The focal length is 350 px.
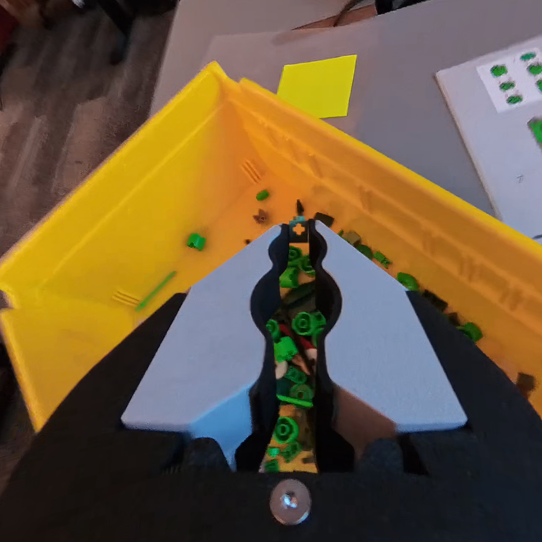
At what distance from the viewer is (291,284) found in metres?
0.246

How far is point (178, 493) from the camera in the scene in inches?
2.13

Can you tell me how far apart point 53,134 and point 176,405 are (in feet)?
7.226

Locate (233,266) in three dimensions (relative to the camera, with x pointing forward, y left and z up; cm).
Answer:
(10.7, 1.0, 0.2)

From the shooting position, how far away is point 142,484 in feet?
0.182

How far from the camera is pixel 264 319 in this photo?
10.3 centimetres

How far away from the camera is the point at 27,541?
5.5 cm

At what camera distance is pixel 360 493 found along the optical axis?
5.1 centimetres

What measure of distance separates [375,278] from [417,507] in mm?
59

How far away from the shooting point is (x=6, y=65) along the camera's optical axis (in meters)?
2.368

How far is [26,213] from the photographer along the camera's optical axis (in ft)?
5.539

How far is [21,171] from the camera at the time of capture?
183.1 cm

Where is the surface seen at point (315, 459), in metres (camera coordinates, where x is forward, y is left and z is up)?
(0.209, -0.028, -0.110)

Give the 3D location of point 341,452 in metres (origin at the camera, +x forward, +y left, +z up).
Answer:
(0.194, -0.041, -0.099)

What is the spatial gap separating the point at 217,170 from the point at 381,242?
0.146 metres
